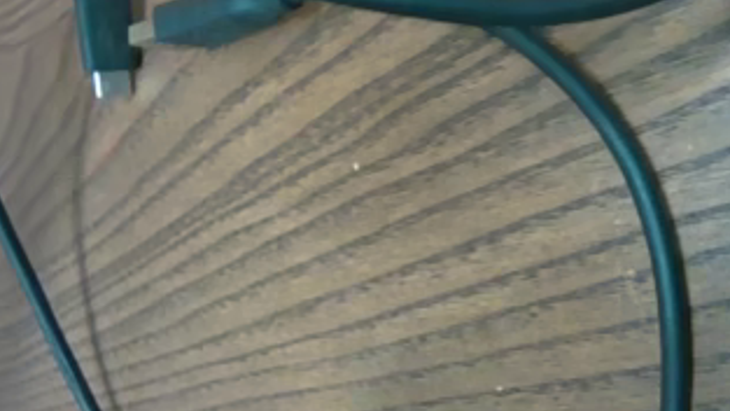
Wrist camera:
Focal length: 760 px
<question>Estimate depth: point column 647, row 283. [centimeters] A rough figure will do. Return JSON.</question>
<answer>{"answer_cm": 11}</answer>
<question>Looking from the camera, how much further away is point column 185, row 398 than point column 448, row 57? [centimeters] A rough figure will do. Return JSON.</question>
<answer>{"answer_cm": 6}</answer>
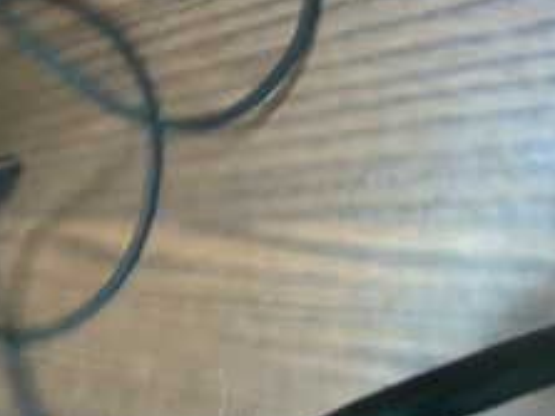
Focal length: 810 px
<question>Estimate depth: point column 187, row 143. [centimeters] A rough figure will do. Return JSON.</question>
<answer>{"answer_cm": 27}</answer>
